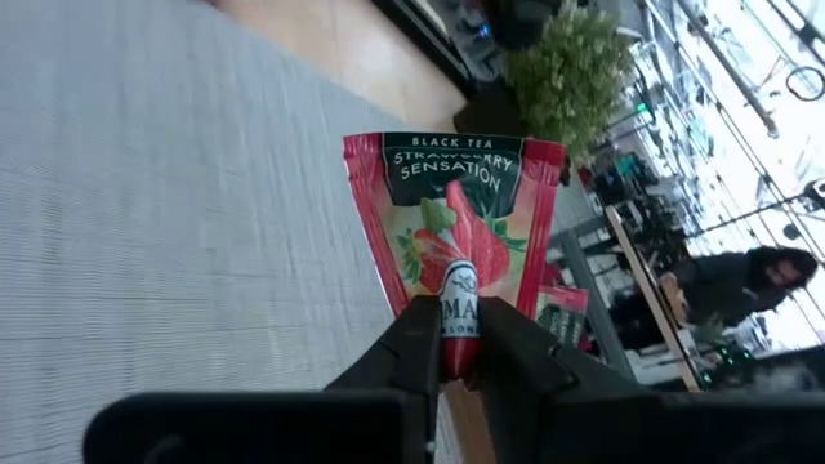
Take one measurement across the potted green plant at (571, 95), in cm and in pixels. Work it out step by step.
Real span ≈ 14.4 cm
Endpoints: (505, 56), (610, 119)
Apparent span = √((610 - 505)² + (119 - 56)²) = 122 px
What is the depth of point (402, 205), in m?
0.111
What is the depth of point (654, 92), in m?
4.003
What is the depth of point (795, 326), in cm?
245.1
